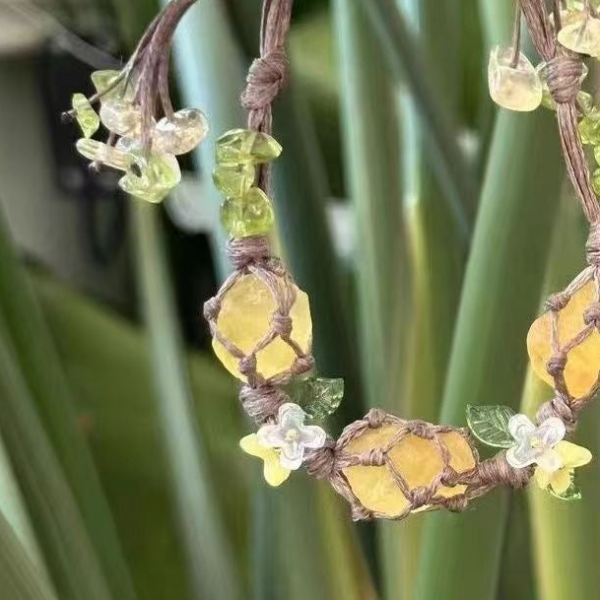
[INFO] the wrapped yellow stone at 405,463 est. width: 1.3cm
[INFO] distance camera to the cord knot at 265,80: 21.5cm
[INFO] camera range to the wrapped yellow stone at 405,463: 22.4cm
